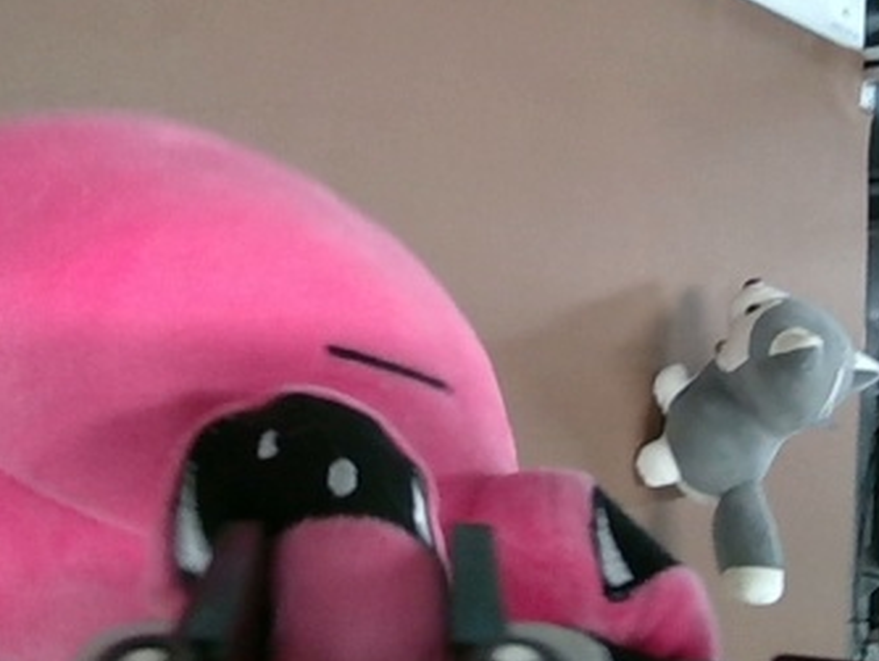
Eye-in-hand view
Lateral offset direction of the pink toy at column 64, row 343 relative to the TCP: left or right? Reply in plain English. Confirmed: left.
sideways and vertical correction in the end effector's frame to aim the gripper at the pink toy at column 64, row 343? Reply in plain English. You'd move 5.5cm to the left and 4.0cm up.
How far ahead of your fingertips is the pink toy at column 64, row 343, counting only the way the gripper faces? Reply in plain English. Still 2.5cm.
